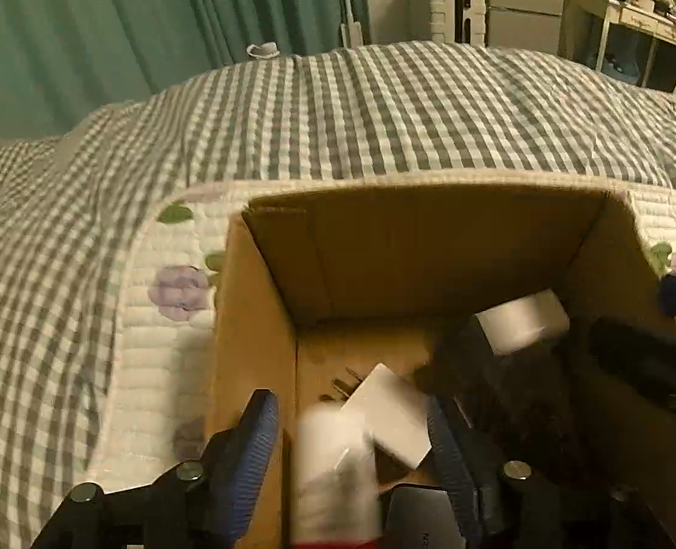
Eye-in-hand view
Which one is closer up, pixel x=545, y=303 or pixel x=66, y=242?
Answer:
pixel x=545, y=303
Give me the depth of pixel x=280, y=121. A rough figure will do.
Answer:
~35cm
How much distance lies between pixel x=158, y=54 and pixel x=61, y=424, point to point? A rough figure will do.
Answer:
~160cm
